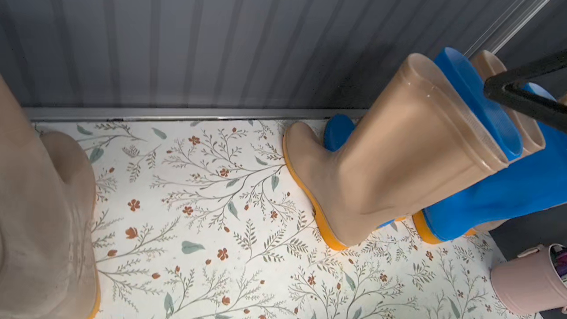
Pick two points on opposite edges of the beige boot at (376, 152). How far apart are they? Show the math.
Actual span ≈ 26.6 cm
Opposite edges: (304, 191), (467, 106)
Span in the image = √((467 - 304)² + (191 - 106)²) = 184 px
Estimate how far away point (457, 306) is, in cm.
53.2
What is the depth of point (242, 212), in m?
0.473
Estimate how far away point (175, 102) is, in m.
0.551
